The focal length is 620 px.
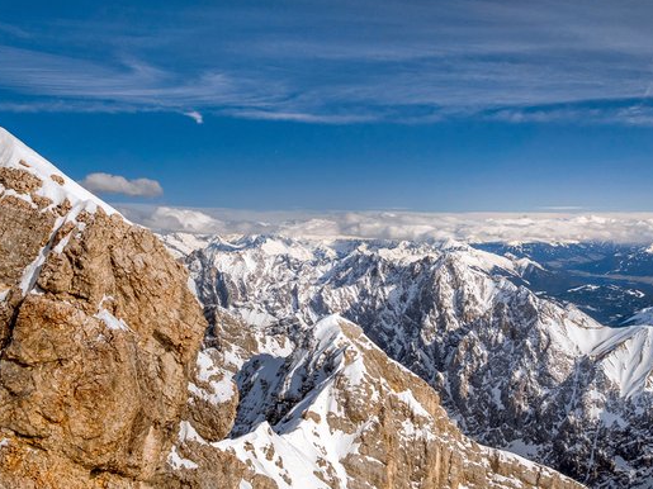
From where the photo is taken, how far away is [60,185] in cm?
4478

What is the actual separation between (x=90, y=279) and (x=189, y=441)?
133 feet

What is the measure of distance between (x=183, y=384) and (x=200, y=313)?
5.64 meters

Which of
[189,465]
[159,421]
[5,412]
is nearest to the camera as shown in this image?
[5,412]

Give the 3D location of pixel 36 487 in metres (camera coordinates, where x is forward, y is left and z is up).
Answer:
(36.67, 17.67, -14.75)

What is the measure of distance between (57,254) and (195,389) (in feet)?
138

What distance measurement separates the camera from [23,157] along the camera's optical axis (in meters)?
44.5

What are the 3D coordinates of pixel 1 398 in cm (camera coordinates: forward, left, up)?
(3711, 2003, -949)

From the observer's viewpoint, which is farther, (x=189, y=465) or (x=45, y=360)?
(x=189, y=465)

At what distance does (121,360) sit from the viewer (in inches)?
1549

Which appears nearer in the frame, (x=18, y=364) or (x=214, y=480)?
(x=18, y=364)

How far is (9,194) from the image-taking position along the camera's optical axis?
138 feet

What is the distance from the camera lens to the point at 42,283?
3942 cm

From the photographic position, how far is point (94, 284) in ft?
133

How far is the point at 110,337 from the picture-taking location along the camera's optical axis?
39.4 m

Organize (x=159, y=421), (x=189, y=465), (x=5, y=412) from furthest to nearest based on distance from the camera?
(x=189, y=465), (x=159, y=421), (x=5, y=412)

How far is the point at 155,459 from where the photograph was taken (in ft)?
144

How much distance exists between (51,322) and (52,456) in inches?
327

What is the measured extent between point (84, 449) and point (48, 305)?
930cm

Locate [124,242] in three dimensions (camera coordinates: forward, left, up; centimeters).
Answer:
(4375, 1457, 14)

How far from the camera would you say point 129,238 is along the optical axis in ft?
145

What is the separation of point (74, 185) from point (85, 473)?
21.1 metres
